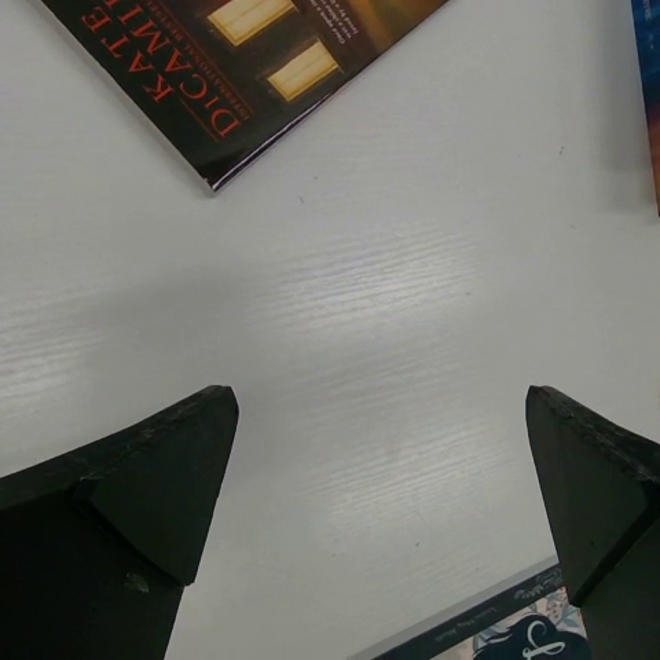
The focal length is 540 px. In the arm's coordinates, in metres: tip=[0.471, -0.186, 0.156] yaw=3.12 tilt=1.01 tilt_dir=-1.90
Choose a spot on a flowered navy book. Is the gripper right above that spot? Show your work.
Flowered navy book: pixel (528, 622)
Where the gripper would land: (274, 382)
Gap right in the picture ≈ 0.148 m
Gap up in the picture ≈ -0.147 m
Picture right, in the arm's axes = (cos(yaw), sin(yaw)) = (cos(3.12), sin(3.12)) = (-1.000, 0.022)
Picture up, in the arm's axes = (-sin(yaw), cos(yaw)) = (-0.022, -1.000)
Move = gap right × picture right + gap up × picture up = 0.148 × (-1.000, 0.022) + (-0.147) × (-0.022, -1.000) = (-0.145, 0.150) m
New position = tip + move = (0.471, -0.186) + (-0.145, 0.150) = (0.326, -0.036) m
Length of the move = √((-0.145)² + 0.150²) = 0.209 m
Lined up (within 0.02 m)? 0.209 ≥ 0.02, so no
